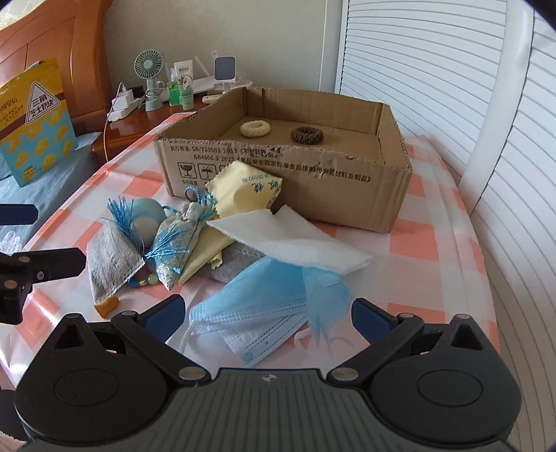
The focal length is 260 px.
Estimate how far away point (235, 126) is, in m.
0.406
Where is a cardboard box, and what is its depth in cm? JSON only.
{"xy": [278, 174], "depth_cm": 23.0}
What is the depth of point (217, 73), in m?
0.656
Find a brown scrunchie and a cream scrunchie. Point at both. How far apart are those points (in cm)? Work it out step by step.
Brown scrunchie: pixel (307, 134), depth ≈ 34.9 cm
Cream scrunchie: pixel (255, 128), depth ≈ 36.4 cm
Gap in the image plane ≈ 7.6 cm
Depth gap = 36.4 - 34.9 = 1.5 cm
Distance = sqrt(gap in the image plane^2 + depth gap^2) = sqrt(7.6^2 + 1.5^2) = 7.7 cm
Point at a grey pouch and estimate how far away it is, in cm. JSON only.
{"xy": [109, 259], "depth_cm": 20.1}
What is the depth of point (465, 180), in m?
0.319
